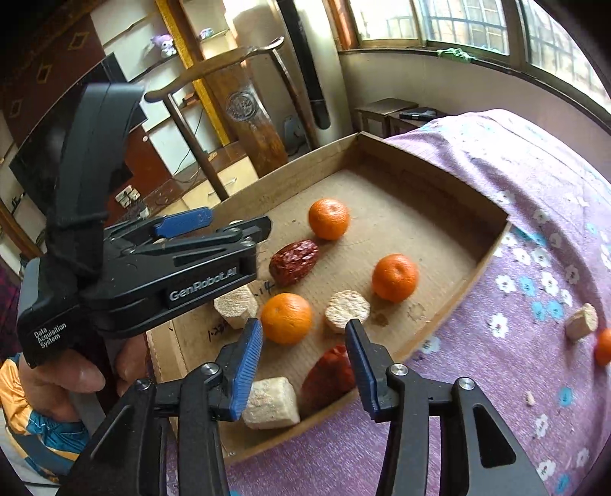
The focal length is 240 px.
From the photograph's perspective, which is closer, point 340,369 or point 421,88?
point 340,369

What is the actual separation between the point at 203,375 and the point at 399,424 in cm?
6.7

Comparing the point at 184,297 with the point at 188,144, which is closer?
the point at 184,297

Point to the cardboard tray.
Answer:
[492,244]

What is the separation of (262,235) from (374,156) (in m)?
0.18

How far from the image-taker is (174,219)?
17.0cm

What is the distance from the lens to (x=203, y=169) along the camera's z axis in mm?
604

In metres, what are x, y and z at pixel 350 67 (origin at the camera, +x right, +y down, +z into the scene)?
(0.375, -1.525, 1.323)

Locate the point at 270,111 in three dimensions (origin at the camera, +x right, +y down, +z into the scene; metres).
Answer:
(-0.261, -1.236, 1.608)

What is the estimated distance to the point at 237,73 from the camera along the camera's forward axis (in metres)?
0.51

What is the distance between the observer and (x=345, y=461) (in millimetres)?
110

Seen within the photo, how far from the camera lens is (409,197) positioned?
0.725ft

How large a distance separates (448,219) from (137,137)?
2.00 meters

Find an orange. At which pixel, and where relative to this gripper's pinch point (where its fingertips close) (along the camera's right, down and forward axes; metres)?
[286,318], offset (-0.011, -0.001, 0.018)

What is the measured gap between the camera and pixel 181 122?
0.49m

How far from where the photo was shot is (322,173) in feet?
0.87

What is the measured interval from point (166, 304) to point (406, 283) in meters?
0.14

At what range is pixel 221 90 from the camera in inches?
20.43

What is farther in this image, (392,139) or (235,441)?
(392,139)
